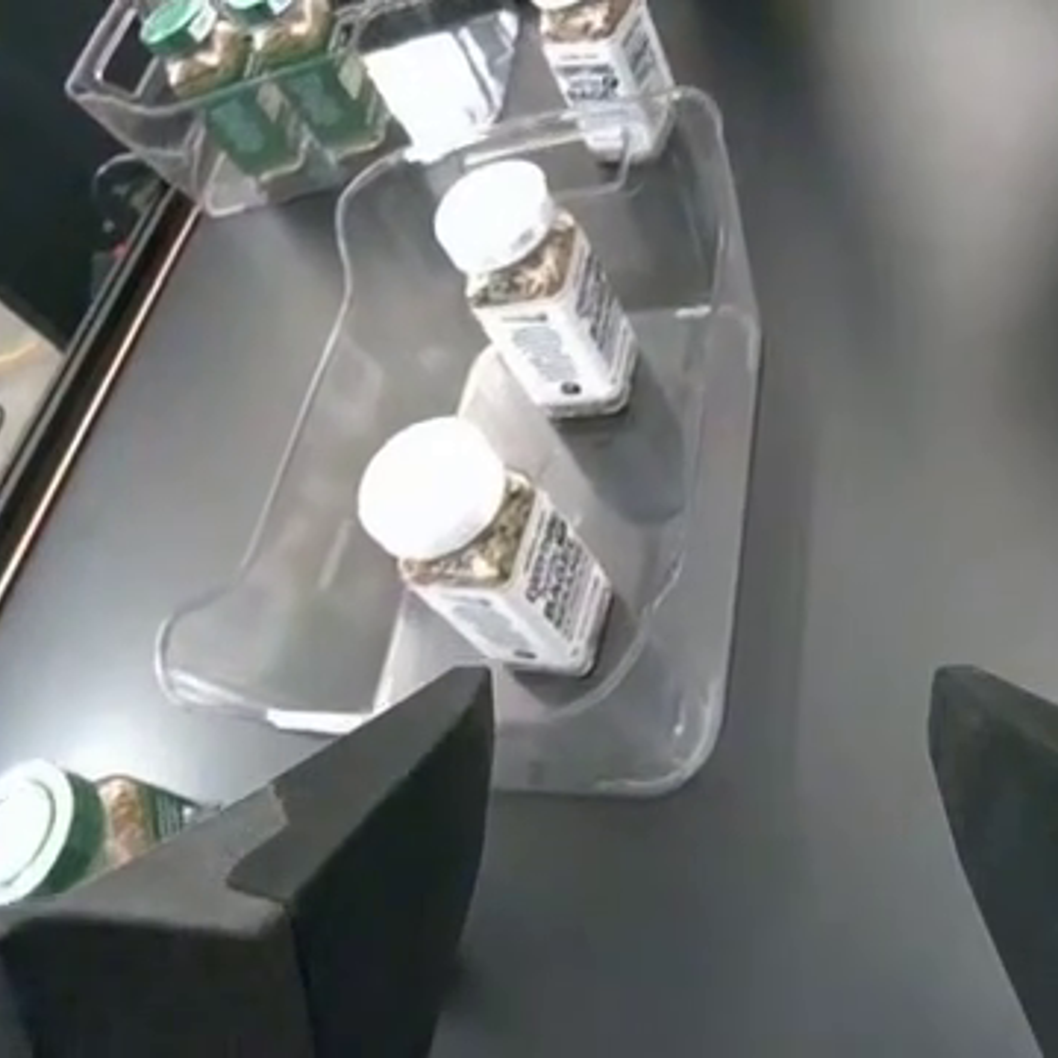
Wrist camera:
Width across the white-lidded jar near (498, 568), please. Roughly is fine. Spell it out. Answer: Five centimetres
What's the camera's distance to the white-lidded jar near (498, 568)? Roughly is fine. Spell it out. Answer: Thirty centimetres
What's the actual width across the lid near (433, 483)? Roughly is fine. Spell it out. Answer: Five centimetres
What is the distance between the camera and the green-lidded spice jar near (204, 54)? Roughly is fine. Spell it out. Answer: Fifty-seven centimetres
